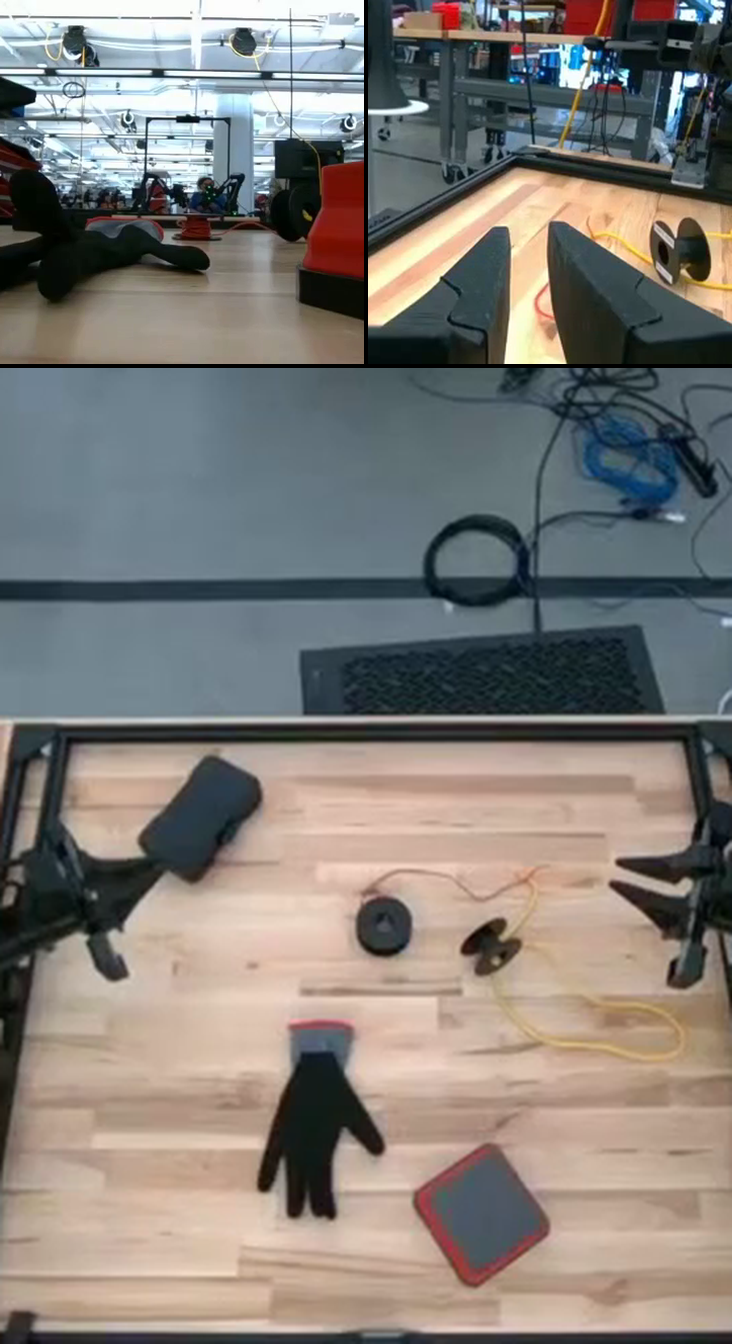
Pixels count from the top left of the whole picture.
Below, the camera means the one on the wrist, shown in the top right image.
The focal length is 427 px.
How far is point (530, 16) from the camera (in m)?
2.636
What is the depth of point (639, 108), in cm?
215.5
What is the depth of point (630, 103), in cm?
216.3
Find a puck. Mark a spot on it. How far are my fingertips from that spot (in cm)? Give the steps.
Where the fingertips would meet: at (528, 246), depth ≈ 11.0 cm
Puck: at (678, 248), depth ≈ 43.8 cm
Ahead = object depth - fingertip depth = 43.8 - 11.0 = 32.8 cm
Right of the fingertips ≈ 18.7 cm
Down from the fingertips ≈ 6.0 cm
Total distance = √(ahead² + right² + down²) = √(32.8² + 18.7² + 6.0²) = 38.2 cm
